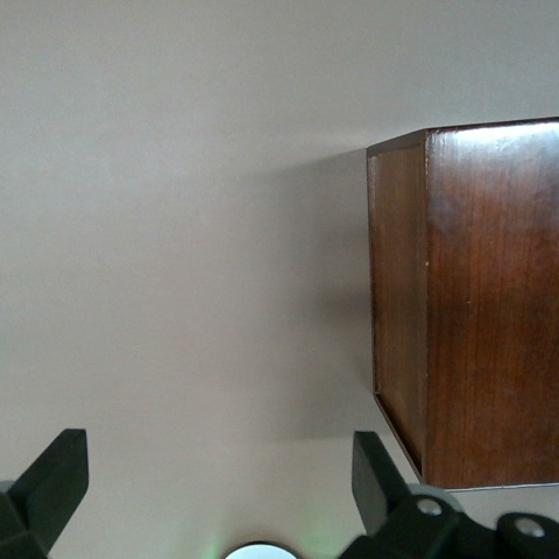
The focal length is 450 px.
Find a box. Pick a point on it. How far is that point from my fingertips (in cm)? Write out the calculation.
Where the fingertips would meet: at (219, 455), depth ≈ 16.4 cm
Box: at (501, 304), depth ≈ 39.8 cm
Ahead = object depth - fingertip depth = 39.8 - 16.4 = 23.4 cm
Right of the fingertips ≈ 23.5 cm
Down from the fingertips ≈ -4.5 cm
Distance = √(ahead² + right² + down²) = √(23.4² + 23.5² + (-4.5)²) = 33.5 cm
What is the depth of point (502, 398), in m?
0.418
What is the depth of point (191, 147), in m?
0.581
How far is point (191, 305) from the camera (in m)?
0.626
